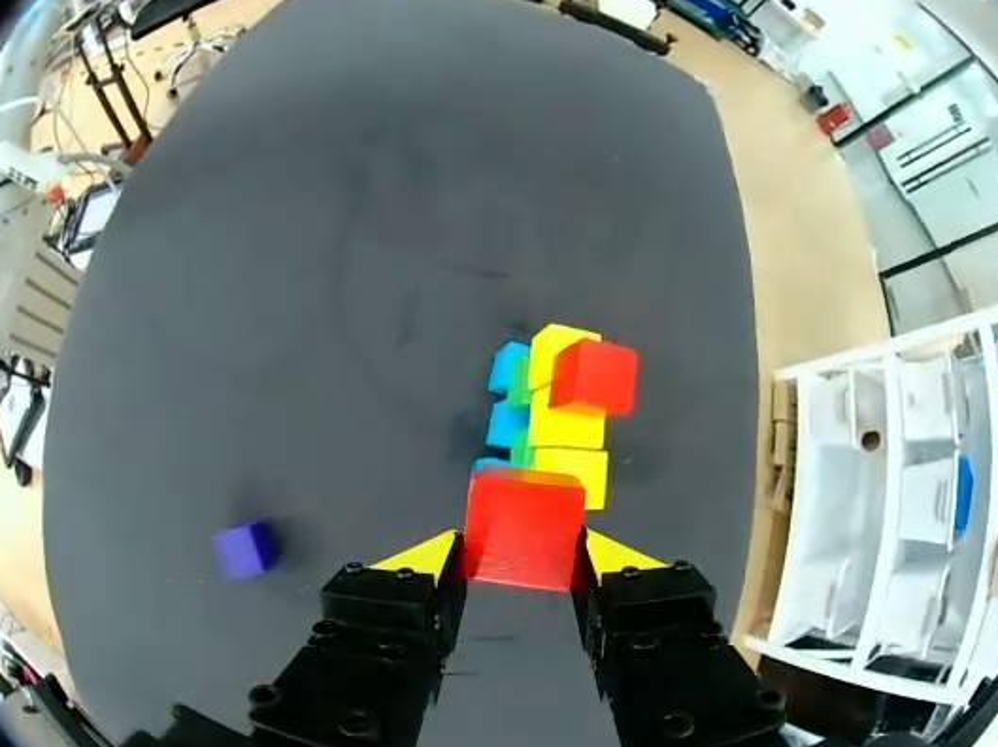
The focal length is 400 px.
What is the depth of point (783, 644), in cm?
106.0
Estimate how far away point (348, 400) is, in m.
0.242
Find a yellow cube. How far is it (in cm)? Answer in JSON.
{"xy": [551, 338], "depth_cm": 20.5}
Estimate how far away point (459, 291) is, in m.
0.280
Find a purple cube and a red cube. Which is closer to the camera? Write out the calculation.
Purple cube: pixel (246, 546), depth ≈ 17.8 cm
Red cube: pixel (523, 512), depth ≈ 9.7 cm
Comparison: 9.7 < 17.8
Answer: red cube
